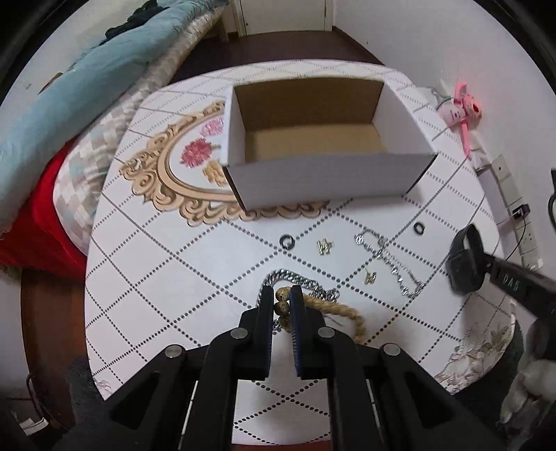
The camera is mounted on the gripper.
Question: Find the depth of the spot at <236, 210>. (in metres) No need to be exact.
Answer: 0.21 m

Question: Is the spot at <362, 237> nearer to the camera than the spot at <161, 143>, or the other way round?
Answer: The spot at <362, 237>

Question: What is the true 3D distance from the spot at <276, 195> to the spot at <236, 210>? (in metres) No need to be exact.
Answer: 0.05 m

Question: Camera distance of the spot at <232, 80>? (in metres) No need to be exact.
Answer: 0.30 m

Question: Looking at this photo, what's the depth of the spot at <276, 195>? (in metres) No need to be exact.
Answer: 0.18 m

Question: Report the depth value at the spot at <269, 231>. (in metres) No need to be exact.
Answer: 0.20 m

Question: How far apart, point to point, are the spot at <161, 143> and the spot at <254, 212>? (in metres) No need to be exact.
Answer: 0.19 m

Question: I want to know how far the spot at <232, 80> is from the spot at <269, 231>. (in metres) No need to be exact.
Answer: 0.30 m

